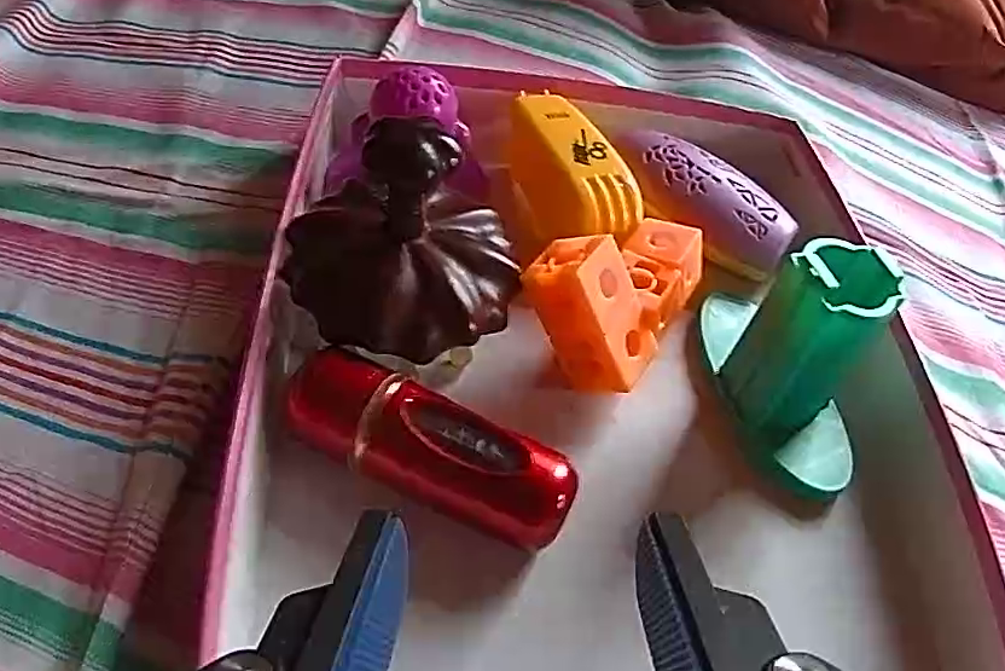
Prompt: How broad is the red cylinder at (412, 438)? Use a full sentence.
Response: The red cylinder at (412, 438) is approximately 2.4 cm in width.

Prompt: what is distance of the red cylinder at (412, 438) to the camera
Use a full sentence.
Response: The picture puts the red cylinder at (412, 438) at a depth of 16.6 cm.

Prompt: Figure out the length of the red cylinder at (412, 438). Use a full sentence.
Response: A ruler laid along the red cylinder at (412, 438) would read about 7.1 cm.

